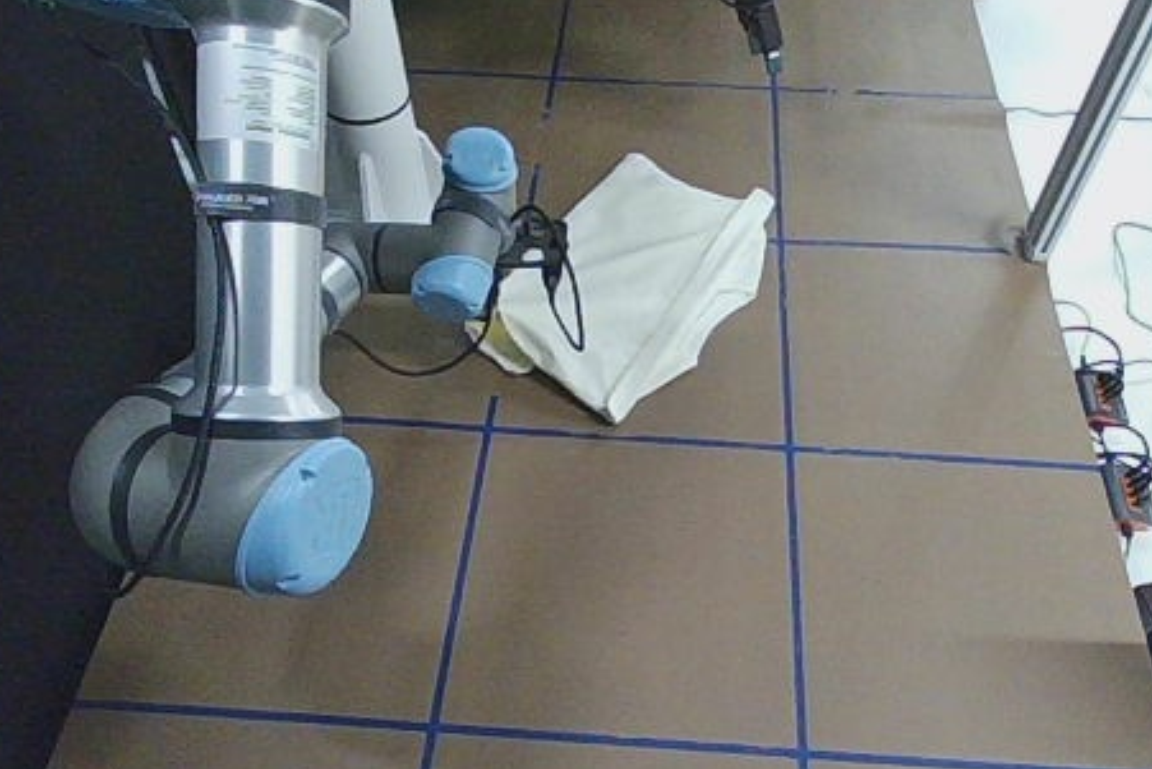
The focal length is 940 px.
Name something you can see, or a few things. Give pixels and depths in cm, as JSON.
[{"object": "orange black connector block", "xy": [1102, 392], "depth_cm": 137.4}, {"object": "aluminium frame post", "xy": [1107, 118], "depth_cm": 122.5}]
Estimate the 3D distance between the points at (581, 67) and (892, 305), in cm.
75.9
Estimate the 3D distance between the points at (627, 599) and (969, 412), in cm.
54.1
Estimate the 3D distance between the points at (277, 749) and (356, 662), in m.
0.120
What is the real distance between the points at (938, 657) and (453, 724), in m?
0.546
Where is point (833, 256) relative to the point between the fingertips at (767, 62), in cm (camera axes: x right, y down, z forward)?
10.1, 29.9, -0.4
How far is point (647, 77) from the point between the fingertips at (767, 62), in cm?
32.3
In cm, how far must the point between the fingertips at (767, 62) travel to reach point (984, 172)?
41.6
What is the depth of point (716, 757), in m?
1.000
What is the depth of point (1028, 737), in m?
1.014
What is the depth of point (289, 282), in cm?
64.9
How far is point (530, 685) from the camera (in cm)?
104.8
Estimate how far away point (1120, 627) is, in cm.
108.9
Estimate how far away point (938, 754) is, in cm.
100.3
